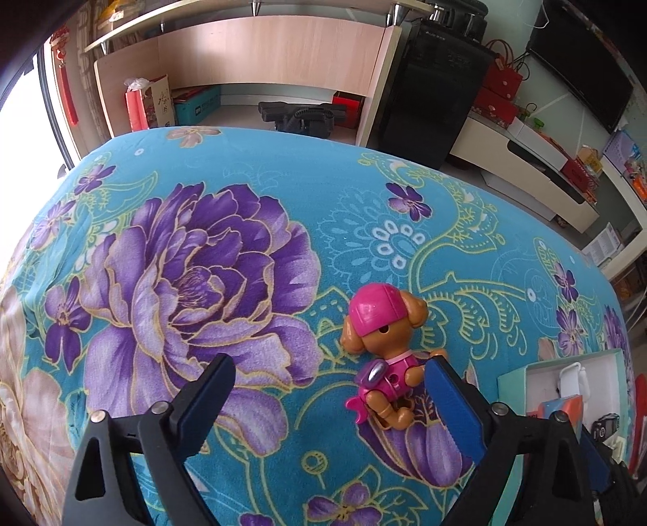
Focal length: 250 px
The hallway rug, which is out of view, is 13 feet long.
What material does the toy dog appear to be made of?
Hard, smooth plastic
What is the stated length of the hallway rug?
The hallway rug is stated to be 13 feet long.
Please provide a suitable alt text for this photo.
A two-jawed gripper approaches a toy dog in a pink helmet lying on a blue floral cloth, with an open box of small items nearby.
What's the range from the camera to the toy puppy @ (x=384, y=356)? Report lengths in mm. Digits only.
125
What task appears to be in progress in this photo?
A gripper appears to be reaching for a toy dog, possibly to place it in the nearby open box.
